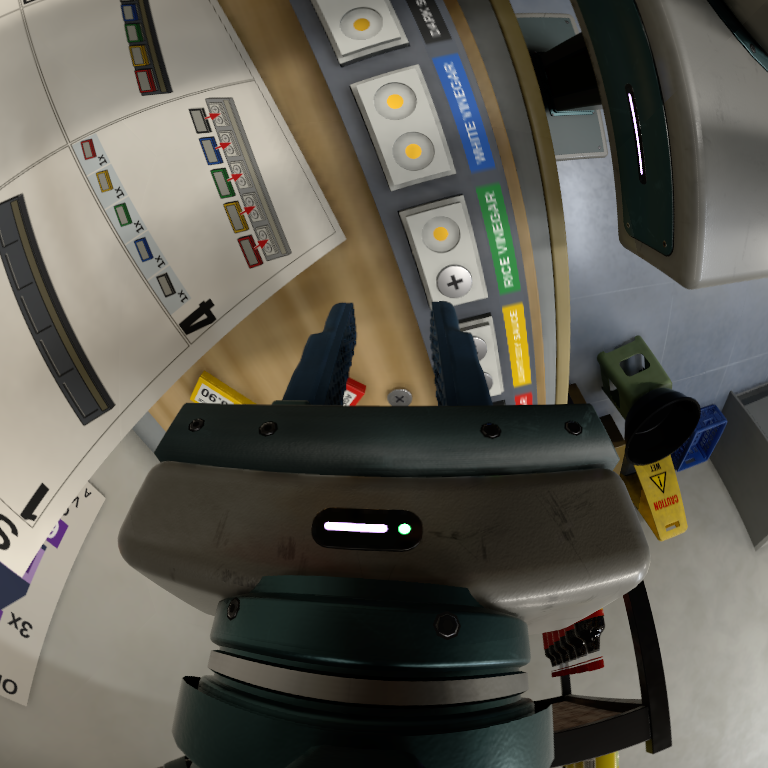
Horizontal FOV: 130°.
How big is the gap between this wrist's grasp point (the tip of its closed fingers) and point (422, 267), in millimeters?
79

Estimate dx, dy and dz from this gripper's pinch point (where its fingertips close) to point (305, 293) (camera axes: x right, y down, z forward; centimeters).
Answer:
(-7.0, -4.4, 10.9)

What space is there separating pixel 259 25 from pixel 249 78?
0.168ft

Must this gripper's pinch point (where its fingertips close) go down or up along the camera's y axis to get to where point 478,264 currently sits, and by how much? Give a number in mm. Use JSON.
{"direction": "up", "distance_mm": 53}

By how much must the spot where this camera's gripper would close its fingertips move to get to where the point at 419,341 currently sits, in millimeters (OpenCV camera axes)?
(27, -6, 133)

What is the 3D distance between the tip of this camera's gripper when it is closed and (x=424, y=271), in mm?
79

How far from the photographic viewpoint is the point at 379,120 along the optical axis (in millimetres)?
159

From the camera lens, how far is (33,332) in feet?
0.298

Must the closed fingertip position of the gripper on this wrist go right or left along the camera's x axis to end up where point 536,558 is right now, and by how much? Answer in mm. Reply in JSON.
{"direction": "right", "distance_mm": 21}

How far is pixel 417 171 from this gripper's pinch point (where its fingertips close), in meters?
0.102

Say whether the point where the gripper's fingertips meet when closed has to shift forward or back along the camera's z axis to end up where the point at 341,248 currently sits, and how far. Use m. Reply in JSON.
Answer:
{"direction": "forward", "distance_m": 0.084}

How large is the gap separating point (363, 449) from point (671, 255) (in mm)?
202

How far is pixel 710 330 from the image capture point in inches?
44.51

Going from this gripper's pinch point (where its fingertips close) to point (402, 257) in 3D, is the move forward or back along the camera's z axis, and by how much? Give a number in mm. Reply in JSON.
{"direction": "forward", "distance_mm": 67}

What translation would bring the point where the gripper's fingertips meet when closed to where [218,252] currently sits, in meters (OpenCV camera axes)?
(-0.096, -0.042, 0.002)

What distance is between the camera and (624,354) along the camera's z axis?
3.921ft

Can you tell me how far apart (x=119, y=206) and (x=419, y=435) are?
0.575ft

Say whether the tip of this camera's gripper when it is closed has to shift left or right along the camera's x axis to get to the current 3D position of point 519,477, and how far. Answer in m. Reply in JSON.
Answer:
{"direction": "right", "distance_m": 0.022}

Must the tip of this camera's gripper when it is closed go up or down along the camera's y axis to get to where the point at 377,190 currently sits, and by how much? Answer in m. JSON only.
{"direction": "up", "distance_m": 0.097}

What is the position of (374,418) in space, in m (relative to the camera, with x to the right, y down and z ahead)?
(-0.002, 0.008, 0.076)
